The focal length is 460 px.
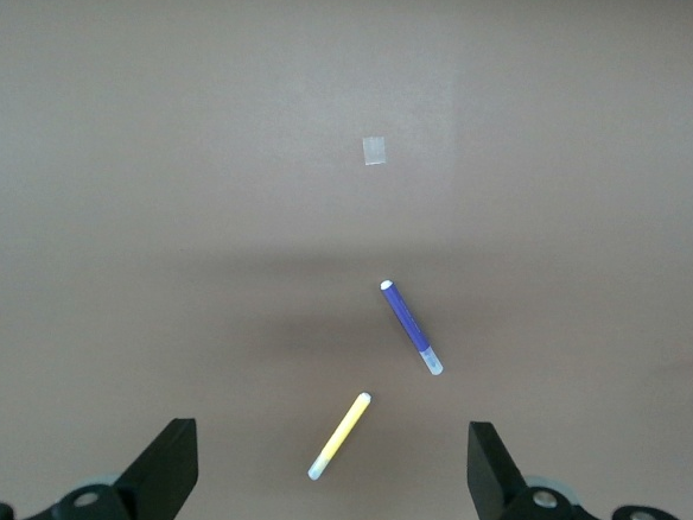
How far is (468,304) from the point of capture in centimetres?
55.0

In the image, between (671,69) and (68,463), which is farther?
(68,463)

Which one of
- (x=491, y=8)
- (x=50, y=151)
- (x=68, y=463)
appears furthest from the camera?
(x=68, y=463)

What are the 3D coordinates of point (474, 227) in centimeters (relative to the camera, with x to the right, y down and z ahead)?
(14.9, -3.8, 53.3)

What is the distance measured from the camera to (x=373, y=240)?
53.9 centimetres

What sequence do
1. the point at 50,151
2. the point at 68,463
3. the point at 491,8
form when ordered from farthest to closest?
the point at 68,463, the point at 50,151, the point at 491,8

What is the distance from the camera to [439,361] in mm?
564

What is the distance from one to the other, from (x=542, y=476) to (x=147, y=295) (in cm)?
55.0

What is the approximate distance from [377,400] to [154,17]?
0.51 m

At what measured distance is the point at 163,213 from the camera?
1.770 feet

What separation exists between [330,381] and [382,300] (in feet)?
0.40

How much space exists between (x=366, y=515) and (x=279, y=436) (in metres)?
0.16

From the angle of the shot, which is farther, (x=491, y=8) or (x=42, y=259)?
(x=42, y=259)

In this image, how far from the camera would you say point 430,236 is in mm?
537

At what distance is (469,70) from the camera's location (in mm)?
501

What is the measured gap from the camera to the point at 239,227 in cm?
54.0

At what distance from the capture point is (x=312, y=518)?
1.988 ft

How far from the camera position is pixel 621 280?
0.54m

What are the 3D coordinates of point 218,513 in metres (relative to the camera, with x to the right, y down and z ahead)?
(-0.168, 0.333, 0.608)

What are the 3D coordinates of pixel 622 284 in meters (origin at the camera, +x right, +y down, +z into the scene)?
(0.333, 0.029, 0.541)

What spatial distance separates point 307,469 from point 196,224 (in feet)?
1.11

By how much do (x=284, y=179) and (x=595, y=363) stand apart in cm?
44.1

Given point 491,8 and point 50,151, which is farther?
point 50,151
